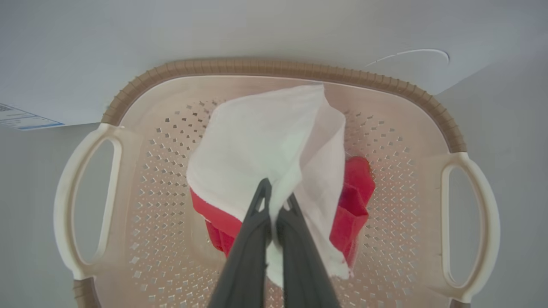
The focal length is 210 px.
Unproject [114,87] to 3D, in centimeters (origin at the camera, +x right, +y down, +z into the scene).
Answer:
(-15.9, -6.1, 20.1)

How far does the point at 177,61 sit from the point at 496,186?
0.478m

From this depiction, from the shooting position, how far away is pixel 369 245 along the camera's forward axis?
0.198m

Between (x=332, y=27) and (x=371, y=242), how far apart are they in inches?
7.60

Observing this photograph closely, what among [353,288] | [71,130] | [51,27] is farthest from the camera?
[71,130]

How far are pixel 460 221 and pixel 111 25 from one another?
46.2cm

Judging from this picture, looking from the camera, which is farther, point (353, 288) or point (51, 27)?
point (353, 288)

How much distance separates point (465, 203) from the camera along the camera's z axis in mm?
308

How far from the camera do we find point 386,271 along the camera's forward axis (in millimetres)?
178

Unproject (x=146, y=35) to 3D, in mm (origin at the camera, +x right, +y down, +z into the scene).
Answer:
(-88, -78, 139)

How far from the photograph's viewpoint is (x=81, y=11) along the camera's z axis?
0.112m

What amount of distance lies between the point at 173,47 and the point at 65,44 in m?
0.072

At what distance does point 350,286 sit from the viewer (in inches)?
7.76

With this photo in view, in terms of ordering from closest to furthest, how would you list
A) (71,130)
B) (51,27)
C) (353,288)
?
(51,27), (353,288), (71,130)

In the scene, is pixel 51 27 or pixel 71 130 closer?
pixel 51 27

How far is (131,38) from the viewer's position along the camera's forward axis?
0.140 metres

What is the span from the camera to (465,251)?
0.297 m

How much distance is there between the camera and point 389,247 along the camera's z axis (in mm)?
184

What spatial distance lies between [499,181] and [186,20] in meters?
0.479

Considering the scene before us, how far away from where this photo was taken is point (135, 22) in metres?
0.127

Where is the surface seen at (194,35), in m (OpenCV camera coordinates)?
(-0.057, -0.081, 0.145)

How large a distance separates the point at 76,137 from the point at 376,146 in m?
0.407
